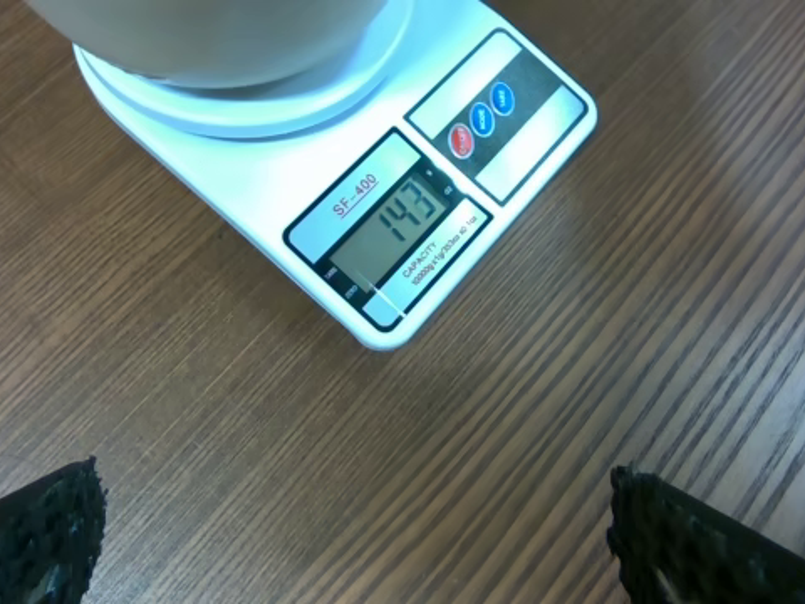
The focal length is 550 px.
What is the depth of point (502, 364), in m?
0.221
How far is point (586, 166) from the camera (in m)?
0.249
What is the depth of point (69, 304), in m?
0.216
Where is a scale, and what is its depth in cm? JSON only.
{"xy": [373, 161], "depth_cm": 21.8}
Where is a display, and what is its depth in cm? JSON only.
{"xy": [410, 210], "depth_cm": 21.6}
